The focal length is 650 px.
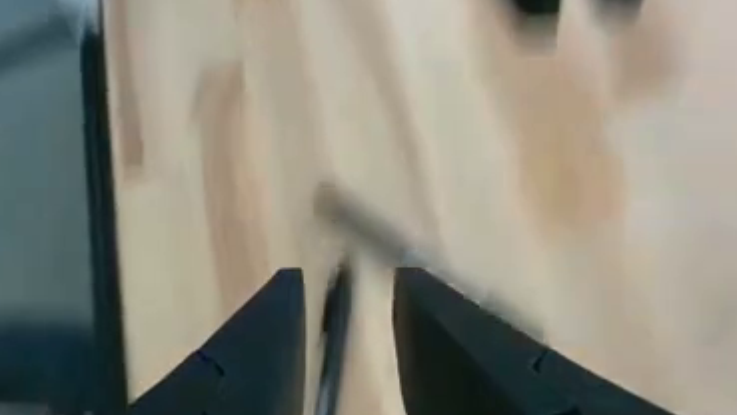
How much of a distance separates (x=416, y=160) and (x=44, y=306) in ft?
0.82

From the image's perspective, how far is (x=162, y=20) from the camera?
427 mm

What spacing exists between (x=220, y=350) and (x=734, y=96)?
1.022 feet

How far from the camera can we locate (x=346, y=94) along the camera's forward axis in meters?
0.37

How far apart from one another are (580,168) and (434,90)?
86mm

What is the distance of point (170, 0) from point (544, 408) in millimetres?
425

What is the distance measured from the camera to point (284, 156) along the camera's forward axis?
1.225 ft

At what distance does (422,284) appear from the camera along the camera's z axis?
10.0 cm

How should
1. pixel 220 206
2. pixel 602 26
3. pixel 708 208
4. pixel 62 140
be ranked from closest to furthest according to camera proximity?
1. pixel 708 208
2. pixel 602 26
3. pixel 220 206
4. pixel 62 140

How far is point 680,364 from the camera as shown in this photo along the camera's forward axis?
0.29 m

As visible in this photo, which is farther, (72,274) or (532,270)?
(72,274)

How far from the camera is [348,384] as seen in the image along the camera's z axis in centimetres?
33.1

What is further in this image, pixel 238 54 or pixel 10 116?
pixel 10 116

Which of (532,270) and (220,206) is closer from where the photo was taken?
(532,270)

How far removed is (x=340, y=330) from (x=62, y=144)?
236 mm

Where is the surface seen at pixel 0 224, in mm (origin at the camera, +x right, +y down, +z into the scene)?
(-252, 12, 423)

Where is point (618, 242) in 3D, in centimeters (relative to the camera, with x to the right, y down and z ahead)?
(11.4, 1.6, 31.3)

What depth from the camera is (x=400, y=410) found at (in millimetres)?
320

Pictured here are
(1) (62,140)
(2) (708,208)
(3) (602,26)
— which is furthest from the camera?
(1) (62,140)

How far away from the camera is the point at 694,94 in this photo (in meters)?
0.32

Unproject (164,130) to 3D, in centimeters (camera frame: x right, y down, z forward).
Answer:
(-13.0, -4.9, 40.3)

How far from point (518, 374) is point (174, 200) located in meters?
0.34

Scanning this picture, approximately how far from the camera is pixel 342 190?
1.174 feet
